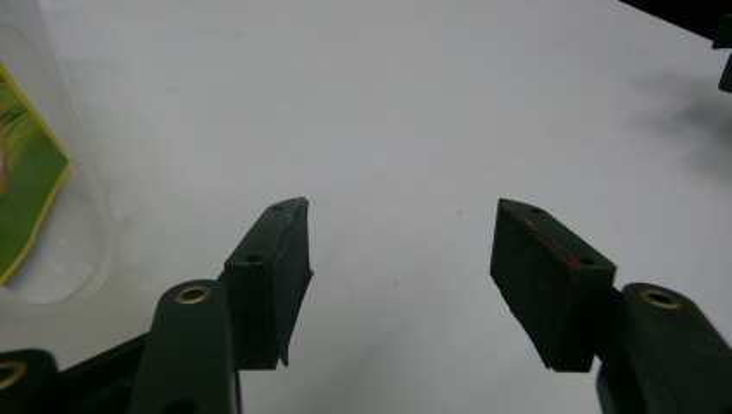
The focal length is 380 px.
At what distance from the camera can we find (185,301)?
0.066 metres

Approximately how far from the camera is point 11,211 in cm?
15.0

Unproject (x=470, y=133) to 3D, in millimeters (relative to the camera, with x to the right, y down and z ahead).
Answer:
(64, -45, 231)

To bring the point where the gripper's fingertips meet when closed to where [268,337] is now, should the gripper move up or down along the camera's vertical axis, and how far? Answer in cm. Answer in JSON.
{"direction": "down", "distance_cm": 1.8}

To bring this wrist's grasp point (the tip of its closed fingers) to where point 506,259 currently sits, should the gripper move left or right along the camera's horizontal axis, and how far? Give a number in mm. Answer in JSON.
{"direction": "right", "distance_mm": 25}

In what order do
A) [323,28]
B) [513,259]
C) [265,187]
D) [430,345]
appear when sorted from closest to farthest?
[513,259]
[430,345]
[265,187]
[323,28]

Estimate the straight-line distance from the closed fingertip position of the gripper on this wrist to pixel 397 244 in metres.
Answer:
0.059

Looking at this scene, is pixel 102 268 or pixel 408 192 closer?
pixel 102 268

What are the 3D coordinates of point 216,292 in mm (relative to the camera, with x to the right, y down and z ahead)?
(-27, 16, 68)

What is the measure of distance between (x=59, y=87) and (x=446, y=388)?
0.249m

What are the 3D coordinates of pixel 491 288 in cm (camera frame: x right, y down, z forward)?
(5.4, 3.6, 16.3)

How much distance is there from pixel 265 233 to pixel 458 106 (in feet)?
0.652

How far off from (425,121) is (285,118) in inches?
3.34

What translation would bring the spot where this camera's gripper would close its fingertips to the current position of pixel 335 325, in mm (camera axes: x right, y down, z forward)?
(-21, 38, 30)

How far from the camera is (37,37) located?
232 mm

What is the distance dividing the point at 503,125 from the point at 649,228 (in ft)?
0.328

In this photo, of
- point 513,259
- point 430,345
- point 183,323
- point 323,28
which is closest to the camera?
point 183,323

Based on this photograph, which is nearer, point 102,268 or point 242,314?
point 242,314

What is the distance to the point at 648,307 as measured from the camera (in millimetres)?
62

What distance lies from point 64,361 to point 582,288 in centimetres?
14.5

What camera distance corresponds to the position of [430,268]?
0.543 feet

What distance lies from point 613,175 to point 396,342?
175 millimetres

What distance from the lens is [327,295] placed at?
5.92 inches

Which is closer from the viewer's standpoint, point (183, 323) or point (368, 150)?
point (183, 323)

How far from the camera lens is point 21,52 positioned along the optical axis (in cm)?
21.9

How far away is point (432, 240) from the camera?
0.175 metres

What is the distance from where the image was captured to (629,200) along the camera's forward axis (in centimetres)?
21.1
